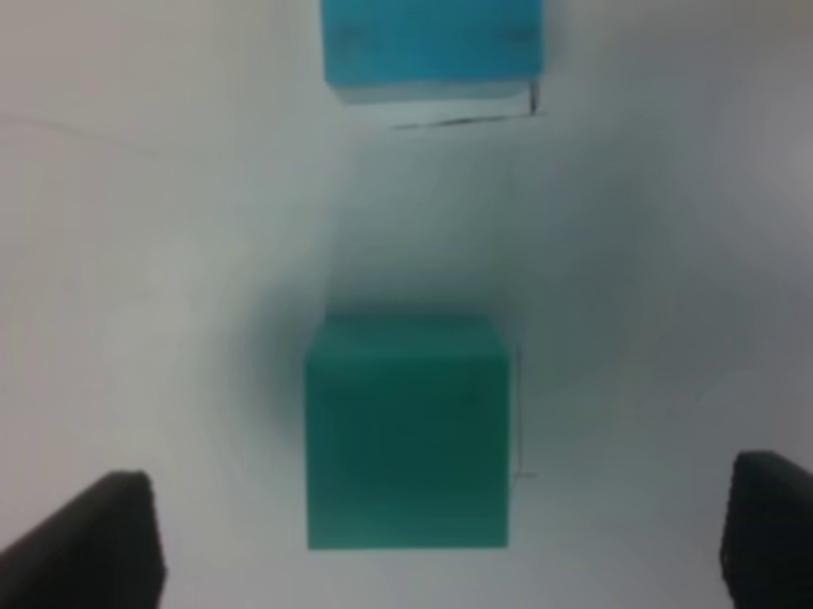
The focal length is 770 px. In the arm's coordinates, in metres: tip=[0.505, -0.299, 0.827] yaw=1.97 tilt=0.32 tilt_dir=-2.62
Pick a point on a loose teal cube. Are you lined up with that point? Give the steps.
Loose teal cube: at (407, 433)
Going straight down, the gripper lands at: (422, 450)
Error right in the image ≈ -0.003 m
Error up in the image ≈ 0.003 m
Image right, in the arm's axes = (cos(yaw), sin(yaw)) = (cos(1.97), sin(1.97)) = (-0.389, 0.921)
Image up, in the arm's axes = (-sin(yaw), cos(yaw)) = (-0.921, -0.389)
Move = error right · image right + error up · image up = -0.003 · (-0.389, 0.921) + 0.003 · (-0.921, -0.389) = (-0.002, -0.004) m
Goal = tip + move = (0.505, -0.299) + (-0.002, -0.004) = (0.503, -0.303) m
Length of the move = √((-0.002)² + (-0.004)²) = 0.004 m
Lined up (within 0.02 m)? 0.004 < 0.02, so yes
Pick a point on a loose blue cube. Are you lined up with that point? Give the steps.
Loose blue cube: at (431, 43)
Going straight down, the gripper lands at: (422, 450)
Error right in the image ≈ 0.001 m
Error up in the image ≈ 0.074 m
Image right, in the arm's axes = (cos(yaw), sin(yaw)) = (cos(1.97), sin(1.97)) = (-0.389, 0.921)
Image up, in the arm's axes = (-sin(yaw), cos(yaw)) = (-0.921, -0.389)
Move = error right · image right + error up · image up = 0.001 · (-0.389, 0.921) + 0.074 · (-0.921, -0.389) = (-0.069, -0.028) m
Goal = tip + move = (0.505, -0.299) + (-0.069, -0.028) = (0.436, -0.327) m
Length of the move = √((-0.069)² + (-0.028)²) = 0.074 m
Lined up (within 0.02 m)? 0.074 ≥ 0.02, so no
